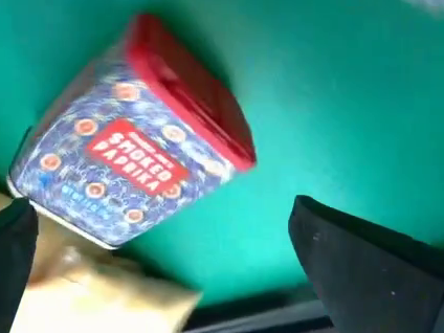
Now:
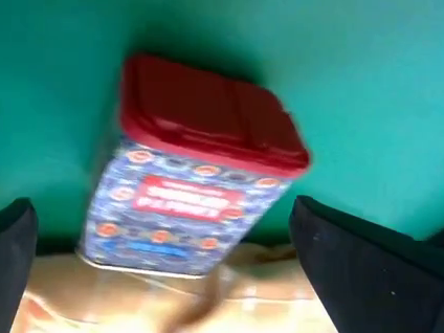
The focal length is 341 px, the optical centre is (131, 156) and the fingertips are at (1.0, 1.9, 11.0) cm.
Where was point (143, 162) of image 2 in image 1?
[125, 100]
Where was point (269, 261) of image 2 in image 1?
[109, 264]
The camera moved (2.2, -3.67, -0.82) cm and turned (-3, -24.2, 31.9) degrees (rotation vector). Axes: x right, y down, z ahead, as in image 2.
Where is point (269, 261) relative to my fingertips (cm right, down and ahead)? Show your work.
In image 1: (109, 264)
Lens distortion: small
Corrected for the turn = (109, 264) rotated by (3, 24.2, -31.9) degrees = (313, 208)
Shift in y = 208 - 261 = -53 px
Pixels from centre = 208 - 156 = 52 px
Depth = (focal length * move down - pixels from centre * move ahead) / shift = (341 * (-3.67) - 52 * (-0.82)) / (-53) = (-1251.47 - (-42.64)) / (-53) = -1208.83 / (-53) = 22.8 cm
Right of the camera = (x - centre x) * depth / focal length = (269 - 131) * 22.8 / 341 = 9.2 cm
Down from the camera = (y - centre y) * depth / focal length = (261 - 156) * 22.8 / 341 = 7.0 cm
From the fingertips = (right, down, depth) - fingertips = (9.2, 7.0, 22.8) - (1.0, 1.9, 11.0) = (8.2, 5.1, 11.8) cm
Would the fingertips close on that exact spot? no
